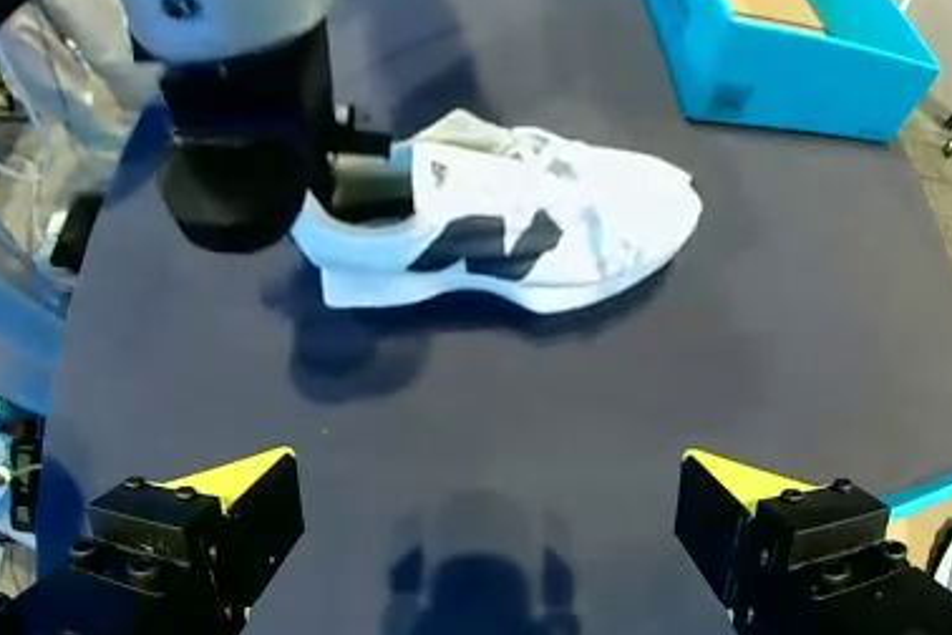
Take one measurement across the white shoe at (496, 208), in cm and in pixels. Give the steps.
Real size ≈ 11.4 cm
Edge pixels: (493, 296), (499, 128)
Size in the image = √((499 - 493)² + (296 - 128)²) = 168 px
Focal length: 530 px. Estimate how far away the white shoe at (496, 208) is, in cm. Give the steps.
Distance from the camera = focal length × real size / size in the image = 530 × 11.4 / 168 = 36.0 cm
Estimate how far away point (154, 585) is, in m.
0.057
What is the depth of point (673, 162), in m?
0.502
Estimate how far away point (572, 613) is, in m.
0.321
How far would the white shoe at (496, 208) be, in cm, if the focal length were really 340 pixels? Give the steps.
Distance from the camera = focal length × real size / size in the image = 340 × 11.4 / 168 = 23.1 cm
